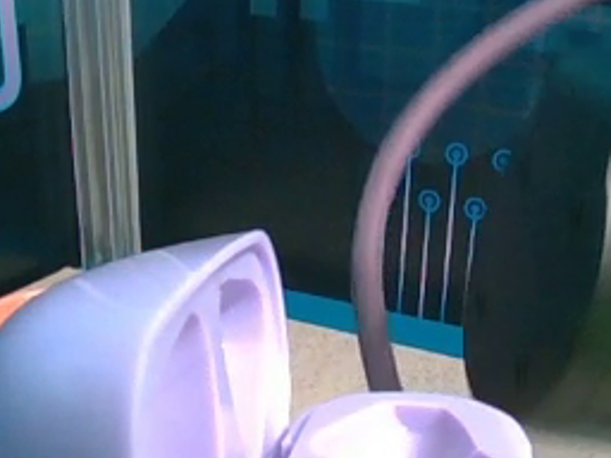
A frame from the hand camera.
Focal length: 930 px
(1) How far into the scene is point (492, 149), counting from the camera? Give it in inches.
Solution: 26.6 inches
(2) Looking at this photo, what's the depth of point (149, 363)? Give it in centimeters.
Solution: 6.1 centimeters
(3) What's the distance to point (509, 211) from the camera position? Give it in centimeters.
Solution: 17.0 centimeters
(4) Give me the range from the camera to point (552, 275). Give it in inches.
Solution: 5.7 inches
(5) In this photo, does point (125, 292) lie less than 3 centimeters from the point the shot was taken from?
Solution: No
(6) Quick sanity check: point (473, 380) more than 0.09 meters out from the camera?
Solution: Yes
